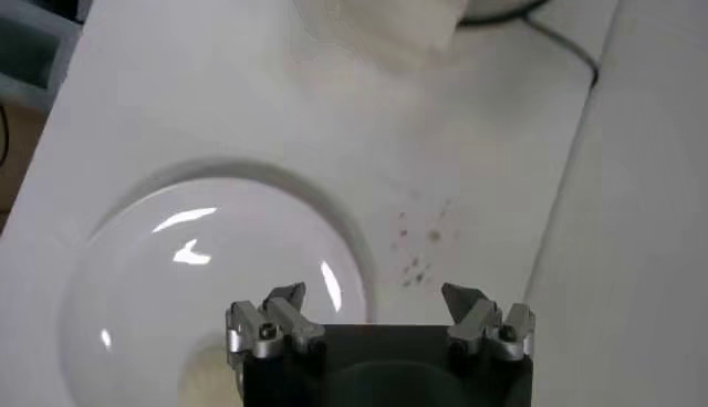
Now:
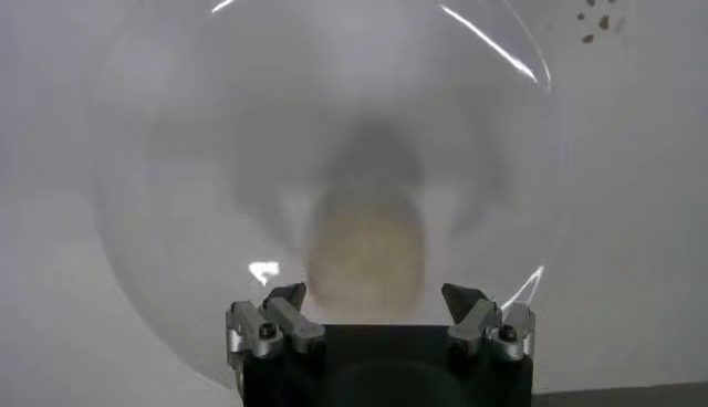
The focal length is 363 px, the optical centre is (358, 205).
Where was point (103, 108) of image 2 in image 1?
[93, 232]
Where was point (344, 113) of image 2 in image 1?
[244, 279]
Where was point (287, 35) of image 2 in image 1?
[225, 224]
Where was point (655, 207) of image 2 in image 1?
hidden
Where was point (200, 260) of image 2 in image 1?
[121, 342]
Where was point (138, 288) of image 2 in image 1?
[72, 348]
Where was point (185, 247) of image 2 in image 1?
[114, 331]
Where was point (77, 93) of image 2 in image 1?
[81, 217]
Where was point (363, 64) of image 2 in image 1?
[266, 254]
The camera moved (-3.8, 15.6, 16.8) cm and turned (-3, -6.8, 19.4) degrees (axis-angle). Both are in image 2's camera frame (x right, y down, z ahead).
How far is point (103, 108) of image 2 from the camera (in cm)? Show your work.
Same point in image 1: (93, 232)
Lens distortion: small
Corrected for the turn = (93, 232) rotated by (3, 6.8, -19.4) degrees = (174, 285)
Shift in y = 285 − 108 = 177 px
Pixels from centre = 285 − 205 = 80 px
Depth = (focal length × move down − pixels from centre × move ahead) ÷ shift = (363 × 15.6 − 80 × 16.8) ÷ 177 = (5662.8 − 1344) ÷ 177 = 4318.8 ÷ 177 = 24.4 cm
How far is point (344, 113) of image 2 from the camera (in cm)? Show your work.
Same point in image 1: (244, 279)
Lens distortion: small
Corrected for the turn = (244, 279) rotated by (3, 6.8, -19.4) degrees = (317, 283)
Shift in y = 283 − 113 = 170 px
Pixels from centre = 283 − 205 = 78 px
Depth = (focal length × move down − pixels from centre × move ahead) ÷ shift = (363 × 15.6 − 78 × 16.8) ÷ 170 = (5662.8 − 1310.4) ÷ 170 = 4352.4 ÷ 170 = 25.6 cm
